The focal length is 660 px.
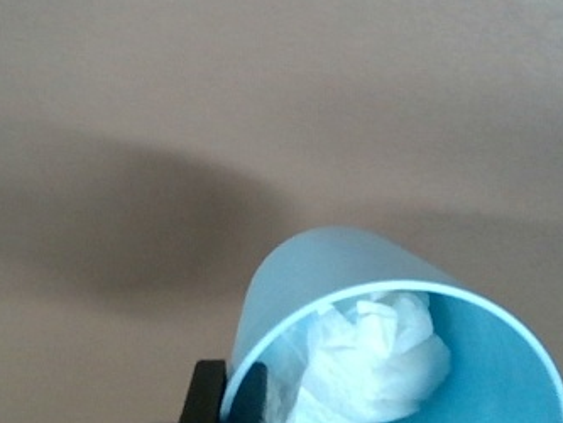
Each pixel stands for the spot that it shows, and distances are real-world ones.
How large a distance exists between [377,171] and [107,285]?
0.126 meters

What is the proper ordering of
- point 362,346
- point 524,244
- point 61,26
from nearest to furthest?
point 362,346
point 61,26
point 524,244

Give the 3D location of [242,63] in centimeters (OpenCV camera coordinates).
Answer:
(-1.5, -5.8, 25.5)

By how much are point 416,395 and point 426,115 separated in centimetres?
11.9

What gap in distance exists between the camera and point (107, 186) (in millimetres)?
269

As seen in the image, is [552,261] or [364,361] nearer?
[364,361]

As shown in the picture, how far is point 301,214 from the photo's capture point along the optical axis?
0.917 ft

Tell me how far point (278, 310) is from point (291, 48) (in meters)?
0.132

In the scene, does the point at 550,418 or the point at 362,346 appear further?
the point at 362,346

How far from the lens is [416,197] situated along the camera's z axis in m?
0.281

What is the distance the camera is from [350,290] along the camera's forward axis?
14.8cm

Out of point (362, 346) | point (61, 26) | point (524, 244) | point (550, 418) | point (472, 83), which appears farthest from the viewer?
point (524, 244)

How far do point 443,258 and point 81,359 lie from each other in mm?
168

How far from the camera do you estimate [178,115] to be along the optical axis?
0.854 feet

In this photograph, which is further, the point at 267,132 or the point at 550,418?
the point at 267,132

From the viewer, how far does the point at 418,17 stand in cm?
25.4

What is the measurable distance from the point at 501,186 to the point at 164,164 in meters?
0.143

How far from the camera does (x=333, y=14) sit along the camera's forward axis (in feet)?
0.822

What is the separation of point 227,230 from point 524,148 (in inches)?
5.14

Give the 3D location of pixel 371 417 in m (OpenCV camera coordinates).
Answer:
(0.026, 0.059, 0.194)

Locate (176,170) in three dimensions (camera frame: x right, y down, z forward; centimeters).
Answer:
(-4.3, -1.7, 26.8)

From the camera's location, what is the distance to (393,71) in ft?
0.855

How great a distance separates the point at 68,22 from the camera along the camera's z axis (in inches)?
9.60
